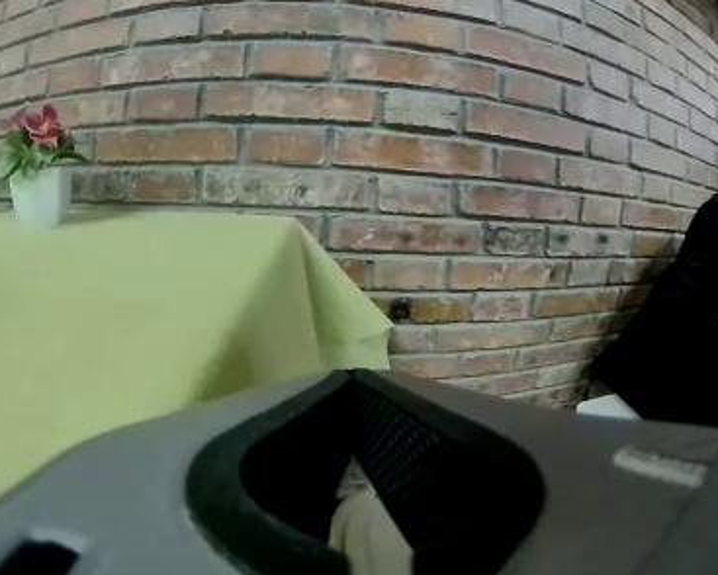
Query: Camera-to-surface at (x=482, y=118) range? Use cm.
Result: about 36.6 centimeters
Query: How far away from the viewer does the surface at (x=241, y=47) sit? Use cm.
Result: about 29.4 centimeters
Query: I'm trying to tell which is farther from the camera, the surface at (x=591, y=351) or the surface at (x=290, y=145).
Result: the surface at (x=591, y=351)
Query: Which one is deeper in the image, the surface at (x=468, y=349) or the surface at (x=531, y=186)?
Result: the surface at (x=468, y=349)
